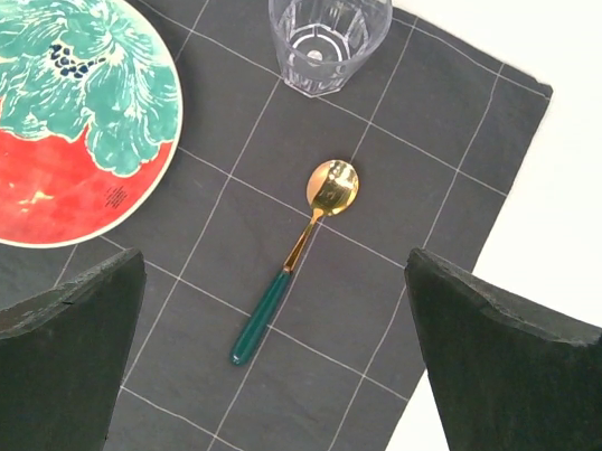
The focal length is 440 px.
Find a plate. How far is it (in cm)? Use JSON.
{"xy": [50, 93], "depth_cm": 36.0}
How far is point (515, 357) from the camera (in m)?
0.082
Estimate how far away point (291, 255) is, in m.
0.363
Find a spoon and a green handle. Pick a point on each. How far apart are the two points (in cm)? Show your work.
Spoon: pixel (332, 188), depth ≈ 35.4 cm
Green handle: pixel (250, 337), depth ≈ 35.2 cm
Gap in the image plane ≈ 13.7 cm
Depth gap = 35.4 - 35.2 = 0.2 cm
Total distance = √(gap in the image plane² + depth gap²) = √(13.7² + 0.2²) = 13.7 cm
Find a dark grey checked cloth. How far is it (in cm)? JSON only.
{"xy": [436, 121], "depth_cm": 38.0}
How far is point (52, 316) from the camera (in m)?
0.089
